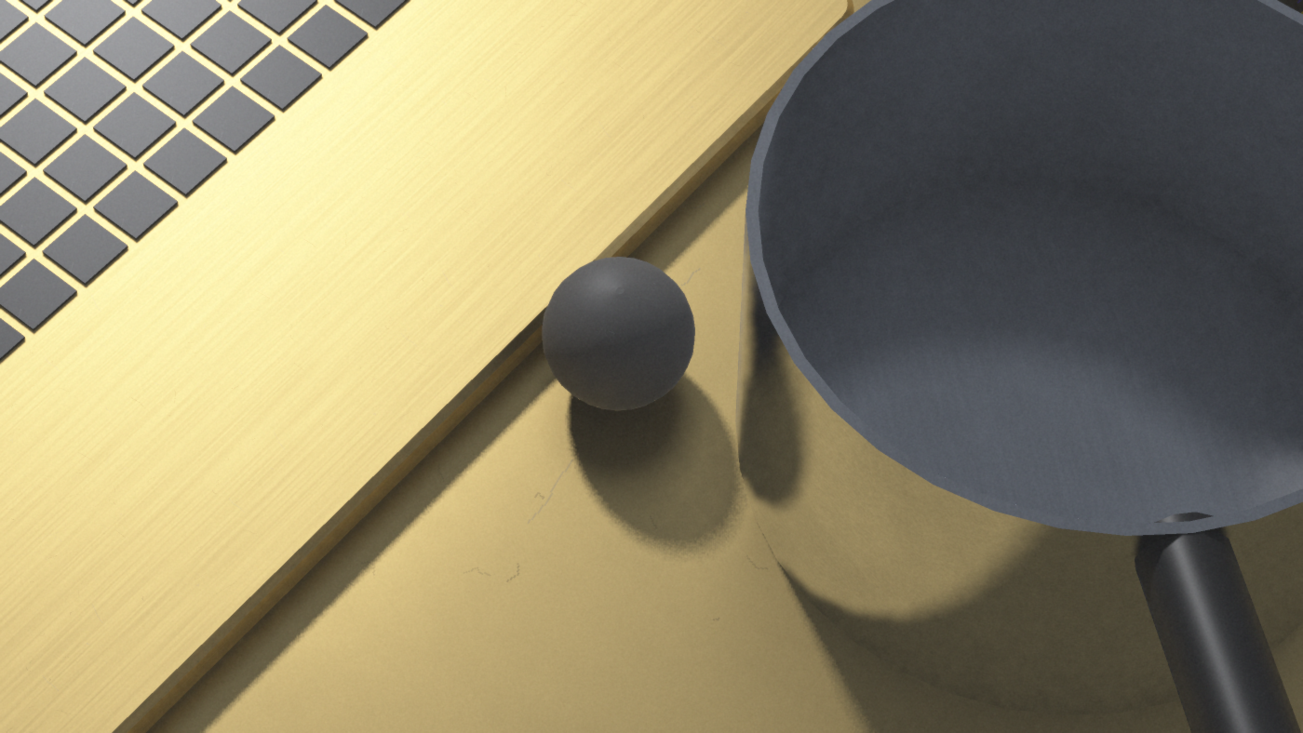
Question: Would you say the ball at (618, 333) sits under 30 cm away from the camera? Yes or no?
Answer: no

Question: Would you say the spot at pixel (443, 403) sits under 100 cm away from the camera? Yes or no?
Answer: yes

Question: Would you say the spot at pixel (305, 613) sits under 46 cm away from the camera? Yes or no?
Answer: no

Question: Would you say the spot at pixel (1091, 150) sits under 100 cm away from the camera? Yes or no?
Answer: yes

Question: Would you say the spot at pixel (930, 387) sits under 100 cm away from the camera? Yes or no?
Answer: yes

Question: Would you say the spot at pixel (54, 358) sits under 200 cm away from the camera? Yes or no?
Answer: yes

